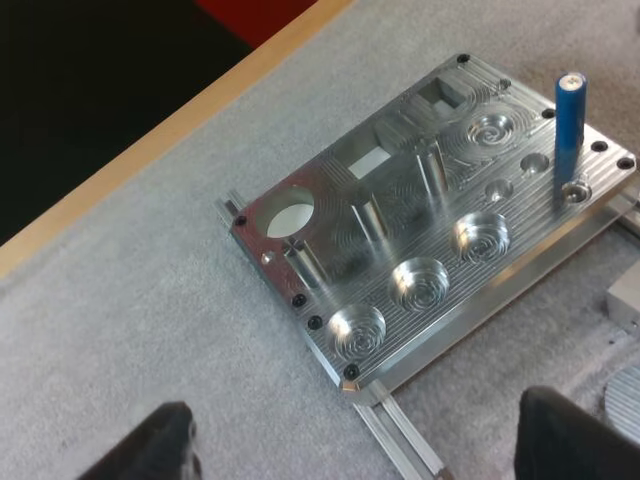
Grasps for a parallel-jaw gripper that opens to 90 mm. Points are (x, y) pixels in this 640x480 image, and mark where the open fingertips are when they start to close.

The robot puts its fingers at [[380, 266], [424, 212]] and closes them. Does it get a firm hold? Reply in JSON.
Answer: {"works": false, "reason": "misses"}

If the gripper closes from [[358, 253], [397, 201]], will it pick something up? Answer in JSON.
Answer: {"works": true}

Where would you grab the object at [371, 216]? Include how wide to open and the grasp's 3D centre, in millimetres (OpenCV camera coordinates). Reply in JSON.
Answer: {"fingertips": [[348, 235], [399, 212]], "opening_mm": 38, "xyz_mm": [29, -18, 417]}

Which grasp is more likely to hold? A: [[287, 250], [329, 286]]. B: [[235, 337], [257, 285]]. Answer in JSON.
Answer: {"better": "A", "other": "misses"}

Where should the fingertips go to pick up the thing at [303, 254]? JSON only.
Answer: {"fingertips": [[299, 291], [315, 248]]}

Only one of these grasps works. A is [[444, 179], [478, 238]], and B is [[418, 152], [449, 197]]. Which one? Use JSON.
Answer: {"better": "B", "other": "finger_hits_object"}

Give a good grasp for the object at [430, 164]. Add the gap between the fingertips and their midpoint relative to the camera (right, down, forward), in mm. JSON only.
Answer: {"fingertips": [[405, 187], [462, 160]], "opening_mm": 42, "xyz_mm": [70, -53, 419]}

